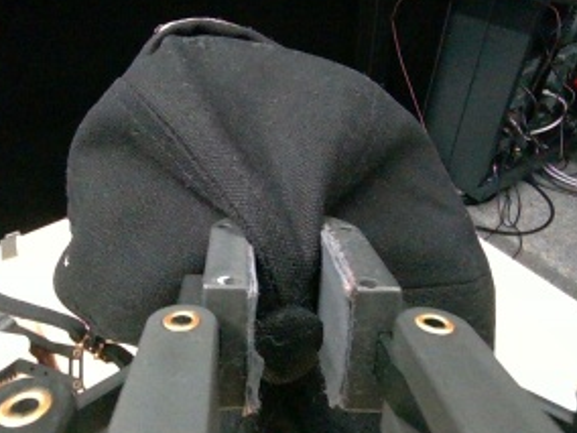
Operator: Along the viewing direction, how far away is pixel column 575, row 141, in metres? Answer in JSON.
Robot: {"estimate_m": 1.823}
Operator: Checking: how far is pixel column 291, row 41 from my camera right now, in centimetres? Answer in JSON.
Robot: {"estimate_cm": 146.2}
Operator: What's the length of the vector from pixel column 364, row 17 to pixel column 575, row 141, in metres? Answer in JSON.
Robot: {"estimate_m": 0.976}
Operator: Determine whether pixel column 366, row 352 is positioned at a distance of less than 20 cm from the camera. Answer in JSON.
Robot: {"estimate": true}
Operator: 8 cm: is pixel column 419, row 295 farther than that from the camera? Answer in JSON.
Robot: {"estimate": true}
